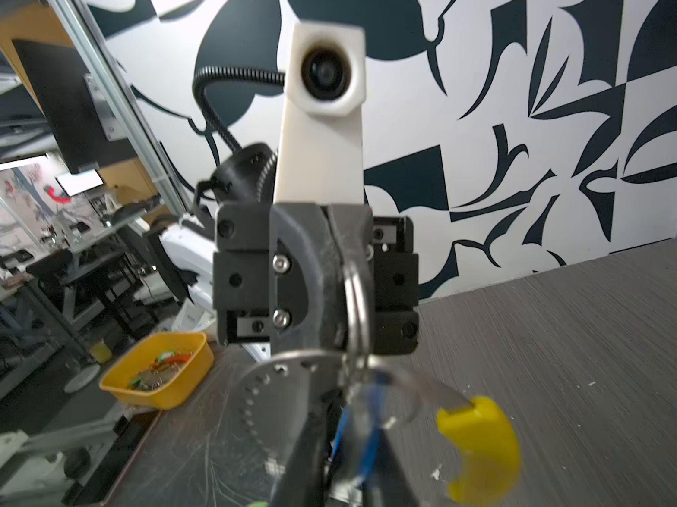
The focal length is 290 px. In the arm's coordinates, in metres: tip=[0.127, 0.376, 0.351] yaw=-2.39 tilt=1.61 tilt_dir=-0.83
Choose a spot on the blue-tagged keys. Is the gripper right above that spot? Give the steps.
Blue-tagged keys: pixel (371, 447)
Where the gripper would land: below the image
Error right in the image: about 0.012 m
Error up in the image: about -0.021 m (as if seen from straight overhead; perspective puts the point's pixel above the landing spot)
Image right, in the arm's axes = (cos(yaw), sin(yaw)) = (cos(-2.39), sin(-2.39)) = (-0.731, -0.683)
Image up, in the arm's axes = (-sin(yaw), cos(yaw)) = (0.683, -0.731)
Move = error right * image right + error up * image up = 0.012 * (-0.731, -0.683) + (-0.021) * (0.683, -0.731) = (-0.023, 0.007) m
New position = tip + move = (0.127, 0.376) + (-0.023, 0.007) = (0.104, 0.383) m
Length of the move = sqrt((-0.023)^2 + 0.007^2) = 0.024 m
Lined up (within 0.02 m)? 0.024 >= 0.02, so no
